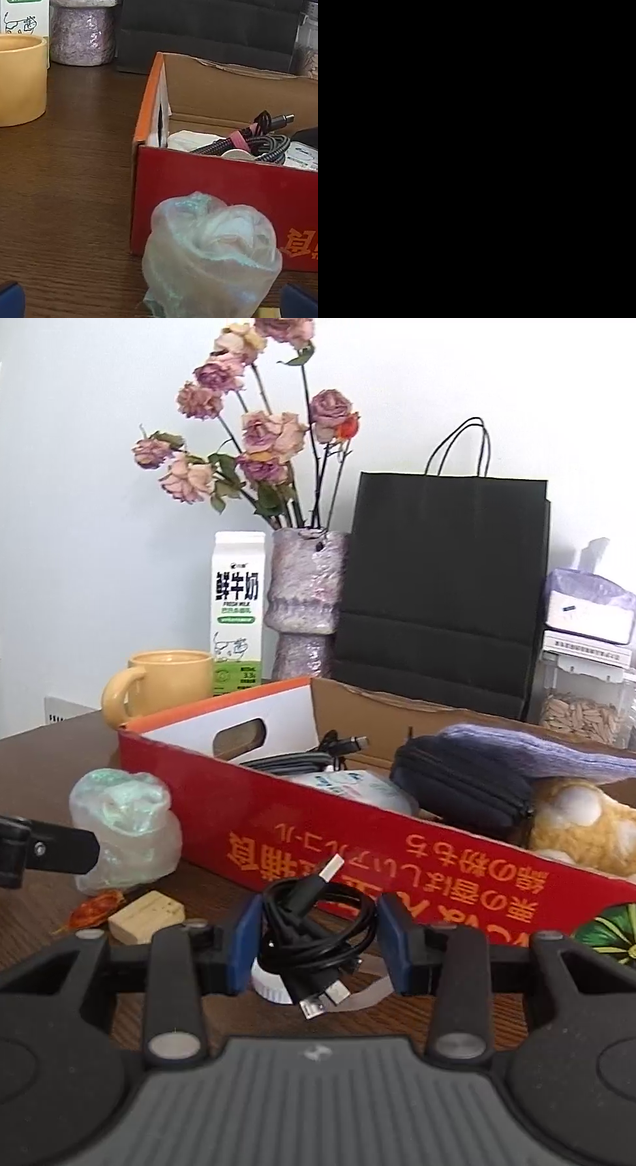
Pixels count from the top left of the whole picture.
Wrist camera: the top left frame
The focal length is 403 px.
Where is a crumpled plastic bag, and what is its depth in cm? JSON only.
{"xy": [210, 267], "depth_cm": 15.7}
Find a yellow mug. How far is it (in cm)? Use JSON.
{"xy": [2, 85], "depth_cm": 34.7}
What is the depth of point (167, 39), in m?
0.554
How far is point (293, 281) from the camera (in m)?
0.225
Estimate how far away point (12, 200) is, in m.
0.269
